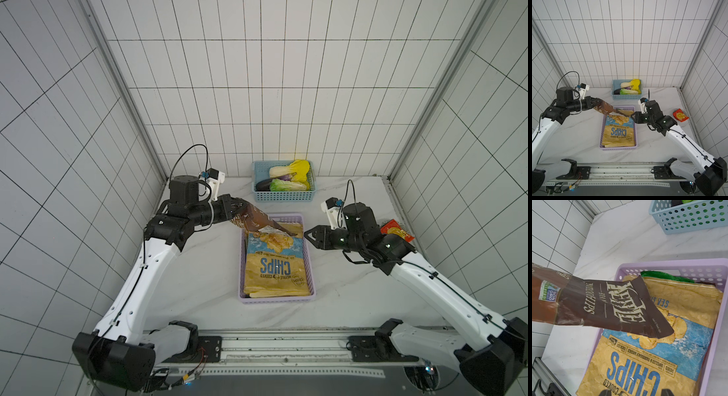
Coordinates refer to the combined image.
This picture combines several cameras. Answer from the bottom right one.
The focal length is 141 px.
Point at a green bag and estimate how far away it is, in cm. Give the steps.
Position in the image: (659, 274)
Opposite edges: (640, 272), (690, 279)
Apparent span = √((690 − 640)² + (279 − 272)²) = 50 px
Physical span ≈ 11.4 cm
Distance = focal length × physical span / apparent span = 141 × 11.4 / 50 = 32.1 cm
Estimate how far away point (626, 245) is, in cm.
50.5
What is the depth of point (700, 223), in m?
0.341
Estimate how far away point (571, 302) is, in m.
0.138
